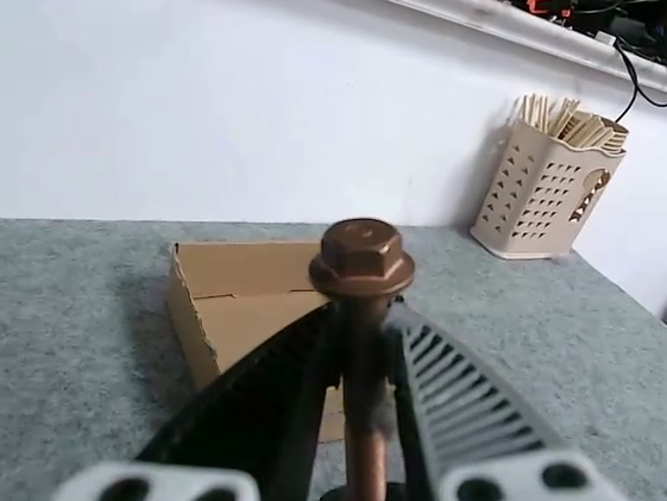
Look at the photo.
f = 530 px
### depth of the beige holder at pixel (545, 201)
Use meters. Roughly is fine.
Its depth is about 0.62 m.

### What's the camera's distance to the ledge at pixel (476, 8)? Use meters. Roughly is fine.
Depth: 0.49 m.

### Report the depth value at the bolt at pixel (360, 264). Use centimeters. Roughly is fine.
The camera is 11 cm from the bolt at pixel (360, 264).

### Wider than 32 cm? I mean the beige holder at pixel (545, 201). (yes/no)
No.

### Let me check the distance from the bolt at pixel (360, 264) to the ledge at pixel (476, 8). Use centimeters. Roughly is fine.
roughly 45 cm

